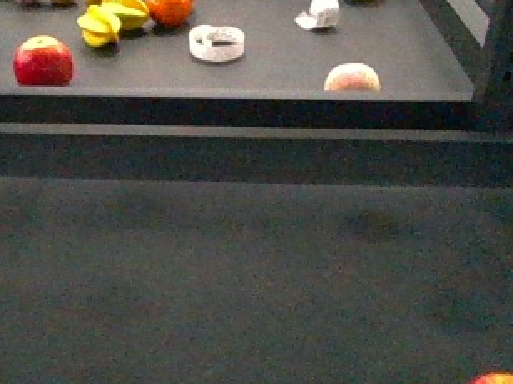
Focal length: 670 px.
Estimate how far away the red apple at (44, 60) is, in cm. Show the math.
True span ≈ 9.3 cm
Endpoints: (14, 60), (72, 60)
Apparent span = 72 - 14 = 58 px
Distance = focal length × true span / apparent span = 670 × 9.3 / 58 = 107.4 cm
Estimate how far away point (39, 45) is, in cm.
106.9
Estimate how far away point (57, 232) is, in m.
0.776
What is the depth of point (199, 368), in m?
0.610
